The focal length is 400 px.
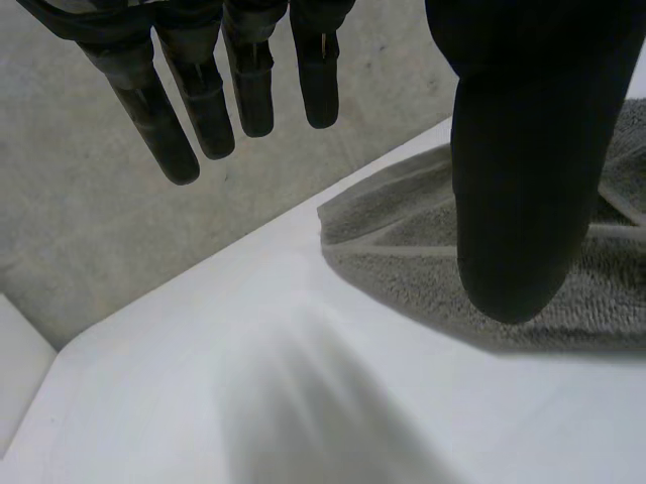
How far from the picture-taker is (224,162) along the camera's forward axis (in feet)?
2.07

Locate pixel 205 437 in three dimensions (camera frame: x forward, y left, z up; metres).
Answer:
(0.283, 0.085, -0.138)

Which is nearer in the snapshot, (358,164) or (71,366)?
(71,366)

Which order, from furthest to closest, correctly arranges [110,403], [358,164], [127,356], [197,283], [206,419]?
[358,164], [197,283], [127,356], [110,403], [206,419]

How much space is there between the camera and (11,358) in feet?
1.59

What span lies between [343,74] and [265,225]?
28.9cm

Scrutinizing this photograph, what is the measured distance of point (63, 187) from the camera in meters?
0.56

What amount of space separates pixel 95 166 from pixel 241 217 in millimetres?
224

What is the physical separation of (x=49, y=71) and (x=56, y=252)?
25.0cm

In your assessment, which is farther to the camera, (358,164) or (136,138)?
(358,164)

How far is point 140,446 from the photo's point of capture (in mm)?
303

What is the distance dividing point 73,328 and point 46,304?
0.05 metres

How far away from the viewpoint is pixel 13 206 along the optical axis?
54.3cm

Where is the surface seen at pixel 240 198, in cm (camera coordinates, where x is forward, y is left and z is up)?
(65.3, 13.7, 7.8)

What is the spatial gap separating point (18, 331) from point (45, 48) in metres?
0.38

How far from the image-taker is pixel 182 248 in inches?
25.05

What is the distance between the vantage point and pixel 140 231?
1.996ft

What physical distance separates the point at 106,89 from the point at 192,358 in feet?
1.35

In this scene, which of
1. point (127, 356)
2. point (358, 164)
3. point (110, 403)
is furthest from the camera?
point (358, 164)

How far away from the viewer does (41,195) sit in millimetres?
551

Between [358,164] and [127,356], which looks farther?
[358,164]

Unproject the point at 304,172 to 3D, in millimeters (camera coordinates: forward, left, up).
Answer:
(684, 34, 125)

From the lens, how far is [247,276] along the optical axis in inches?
19.61
